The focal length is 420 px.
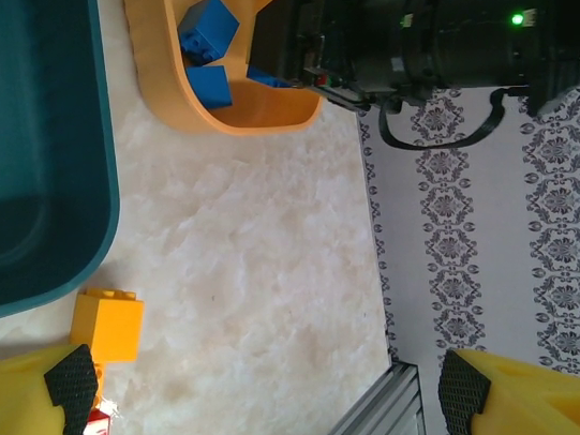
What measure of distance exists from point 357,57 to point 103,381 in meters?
0.255

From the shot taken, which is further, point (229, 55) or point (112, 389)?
point (229, 55)

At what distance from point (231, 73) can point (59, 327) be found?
0.250 meters

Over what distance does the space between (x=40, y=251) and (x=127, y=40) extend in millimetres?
162

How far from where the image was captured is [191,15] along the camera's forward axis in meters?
0.322

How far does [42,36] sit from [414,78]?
22.1 cm

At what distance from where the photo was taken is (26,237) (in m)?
0.241

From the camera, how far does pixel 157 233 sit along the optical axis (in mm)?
316

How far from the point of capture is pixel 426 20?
0.221 metres

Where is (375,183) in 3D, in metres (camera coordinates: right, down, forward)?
(0.130, -0.051, 0.651)

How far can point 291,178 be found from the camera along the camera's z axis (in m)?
0.445

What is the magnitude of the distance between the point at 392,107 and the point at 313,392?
320 mm

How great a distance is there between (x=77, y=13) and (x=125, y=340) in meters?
0.195

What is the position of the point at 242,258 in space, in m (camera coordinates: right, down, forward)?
(-0.044, 0.038, 0.387)

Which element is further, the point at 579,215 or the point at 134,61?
the point at 579,215

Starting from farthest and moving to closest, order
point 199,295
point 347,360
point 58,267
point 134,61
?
point 347,360 → point 199,295 → point 134,61 → point 58,267

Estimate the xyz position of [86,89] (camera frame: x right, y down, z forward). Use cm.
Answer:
(-11.2, -7.1, 22.4)

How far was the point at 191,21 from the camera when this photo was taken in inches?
12.42

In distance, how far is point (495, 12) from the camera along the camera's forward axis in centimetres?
19.6

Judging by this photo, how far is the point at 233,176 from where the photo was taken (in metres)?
0.379

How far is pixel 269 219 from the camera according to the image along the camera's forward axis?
417 mm

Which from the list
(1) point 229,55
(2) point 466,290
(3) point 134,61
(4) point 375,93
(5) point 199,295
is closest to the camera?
(4) point 375,93

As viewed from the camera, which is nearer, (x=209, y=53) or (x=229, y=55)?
(x=209, y=53)
